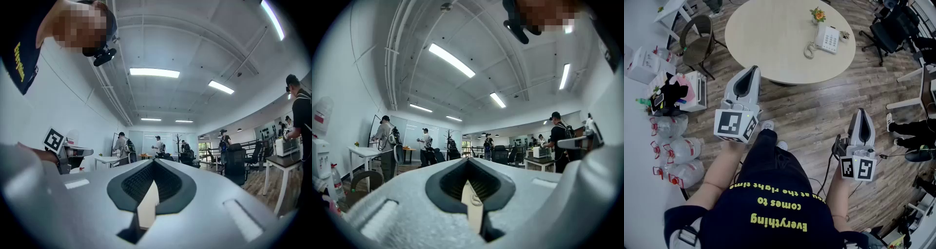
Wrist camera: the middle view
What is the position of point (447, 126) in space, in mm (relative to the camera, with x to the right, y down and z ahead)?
(-1581, 239, 5592)

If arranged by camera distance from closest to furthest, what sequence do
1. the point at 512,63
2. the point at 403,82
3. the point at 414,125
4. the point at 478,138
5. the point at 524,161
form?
the point at 512,63
the point at 403,82
the point at 524,161
the point at 414,125
the point at 478,138

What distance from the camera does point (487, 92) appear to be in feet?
11.344

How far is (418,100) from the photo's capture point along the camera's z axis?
12.653 ft

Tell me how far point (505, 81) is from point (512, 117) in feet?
6.842

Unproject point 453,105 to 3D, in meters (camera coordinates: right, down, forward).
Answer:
(-1.005, -1.198, 4.798)

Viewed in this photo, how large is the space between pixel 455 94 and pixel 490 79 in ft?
6.296

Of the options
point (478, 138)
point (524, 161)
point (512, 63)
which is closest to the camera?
point (512, 63)

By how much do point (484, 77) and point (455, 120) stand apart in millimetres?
4262

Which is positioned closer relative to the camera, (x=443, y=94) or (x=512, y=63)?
(x=512, y=63)

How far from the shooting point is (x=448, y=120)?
5.712m

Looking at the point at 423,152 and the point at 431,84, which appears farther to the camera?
the point at 431,84

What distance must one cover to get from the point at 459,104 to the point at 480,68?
2.827m

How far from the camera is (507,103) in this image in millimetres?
4177

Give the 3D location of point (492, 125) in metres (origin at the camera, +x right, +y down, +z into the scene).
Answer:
(1.579, 0.136, 4.626)

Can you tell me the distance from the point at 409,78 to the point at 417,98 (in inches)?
49.18

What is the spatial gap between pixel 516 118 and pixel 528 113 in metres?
0.673

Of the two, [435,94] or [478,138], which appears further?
[478,138]

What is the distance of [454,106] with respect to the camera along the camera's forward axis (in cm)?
490.4

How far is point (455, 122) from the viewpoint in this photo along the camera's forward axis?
613.1 centimetres

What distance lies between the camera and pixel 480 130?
518.4cm

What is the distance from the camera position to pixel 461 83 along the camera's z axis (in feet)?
9.654

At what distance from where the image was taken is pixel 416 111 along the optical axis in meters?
4.138
